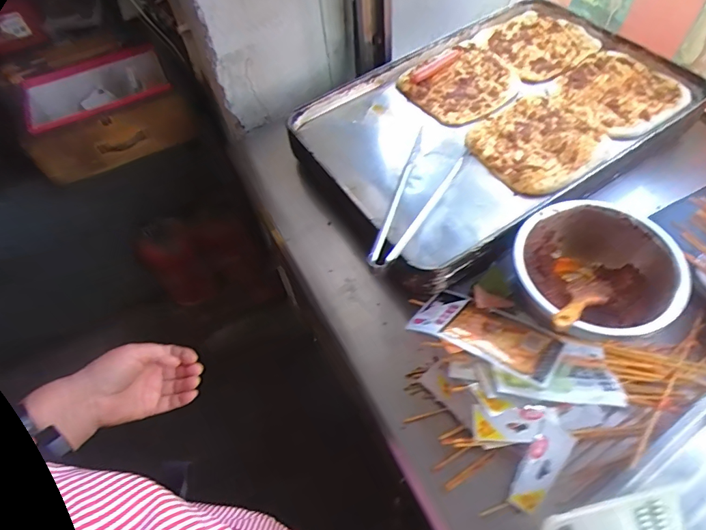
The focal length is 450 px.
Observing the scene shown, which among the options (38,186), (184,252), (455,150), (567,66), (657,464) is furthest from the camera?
(184,252)

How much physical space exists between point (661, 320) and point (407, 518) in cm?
62.5

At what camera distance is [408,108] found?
78.7 centimetres

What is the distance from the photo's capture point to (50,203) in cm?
99.5

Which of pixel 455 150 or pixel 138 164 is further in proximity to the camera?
pixel 138 164

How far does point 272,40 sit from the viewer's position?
792 millimetres

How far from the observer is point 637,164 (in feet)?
2.380

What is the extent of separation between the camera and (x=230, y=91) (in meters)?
0.799

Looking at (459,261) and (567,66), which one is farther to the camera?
(567,66)

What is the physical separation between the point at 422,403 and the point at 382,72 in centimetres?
58.5

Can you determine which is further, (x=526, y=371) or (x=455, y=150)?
(x=455, y=150)

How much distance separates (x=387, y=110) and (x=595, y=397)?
0.561 metres

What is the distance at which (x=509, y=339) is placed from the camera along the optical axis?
546mm

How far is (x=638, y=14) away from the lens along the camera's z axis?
854 mm

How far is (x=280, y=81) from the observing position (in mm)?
862

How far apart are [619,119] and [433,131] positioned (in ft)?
0.992

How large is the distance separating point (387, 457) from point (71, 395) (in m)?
1.075

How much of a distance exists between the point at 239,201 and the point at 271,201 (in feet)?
0.630

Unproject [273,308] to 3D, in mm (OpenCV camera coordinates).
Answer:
(-272, 148, 1531)

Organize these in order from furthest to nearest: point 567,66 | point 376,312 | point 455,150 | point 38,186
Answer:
point 38,186
point 567,66
point 455,150
point 376,312

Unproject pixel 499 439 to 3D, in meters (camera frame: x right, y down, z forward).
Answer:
(0.164, 0.196, 0.502)

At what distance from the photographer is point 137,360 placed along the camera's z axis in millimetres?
466

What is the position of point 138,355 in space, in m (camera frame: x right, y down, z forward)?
(-0.225, 0.095, 0.469)
